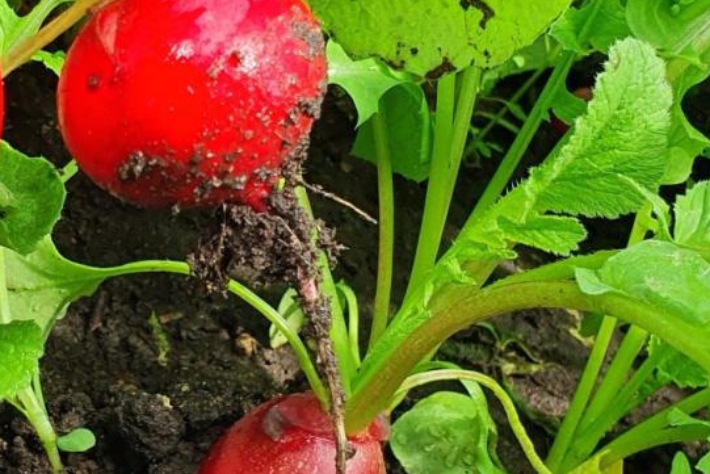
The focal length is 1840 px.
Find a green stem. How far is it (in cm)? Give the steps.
Pixel: (492, 305)
Endpoints: (366, 372), (690, 326)
Span in pixels = sqrt((690 - 366)^2 + (372 - 326)^2) = 327 px
True span: about 5.3 cm
Depth = focal length * true span / span in pixels = 1840 * 5.3 / 327 = 29.8 cm
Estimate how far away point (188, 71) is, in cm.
24.4
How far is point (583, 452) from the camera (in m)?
0.34
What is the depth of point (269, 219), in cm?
26.3
